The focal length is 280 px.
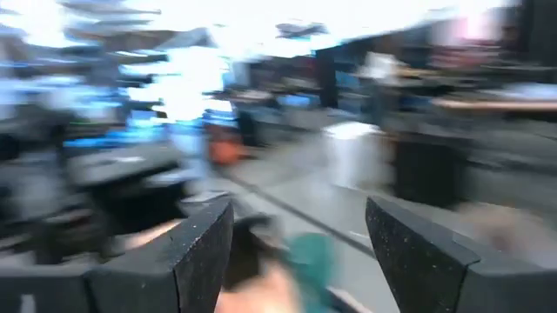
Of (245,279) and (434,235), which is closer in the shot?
(434,235)

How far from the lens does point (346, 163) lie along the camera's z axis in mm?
2864

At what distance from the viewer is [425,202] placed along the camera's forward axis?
2.50 meters

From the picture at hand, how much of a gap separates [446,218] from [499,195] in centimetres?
57.7

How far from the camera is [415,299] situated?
0.07 m

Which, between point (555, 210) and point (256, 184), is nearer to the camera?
point (555, 210)

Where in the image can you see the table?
[513, 105]

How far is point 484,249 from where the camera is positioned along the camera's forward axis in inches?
2.53

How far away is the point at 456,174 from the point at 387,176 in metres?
0.57

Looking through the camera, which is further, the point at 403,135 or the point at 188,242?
the point at 403,135

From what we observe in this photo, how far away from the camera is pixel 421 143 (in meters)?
2.37

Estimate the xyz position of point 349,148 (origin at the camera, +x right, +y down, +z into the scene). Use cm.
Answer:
(72.2, -9.8, 281.1)

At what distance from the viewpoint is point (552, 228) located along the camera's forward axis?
184.4 centimetres

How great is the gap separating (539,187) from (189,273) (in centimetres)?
311.7

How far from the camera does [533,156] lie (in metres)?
2.23

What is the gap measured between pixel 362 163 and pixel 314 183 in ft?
1.86

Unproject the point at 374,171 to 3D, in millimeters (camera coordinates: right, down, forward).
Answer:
(948, 132, 2732)

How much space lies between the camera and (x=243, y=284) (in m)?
0.62
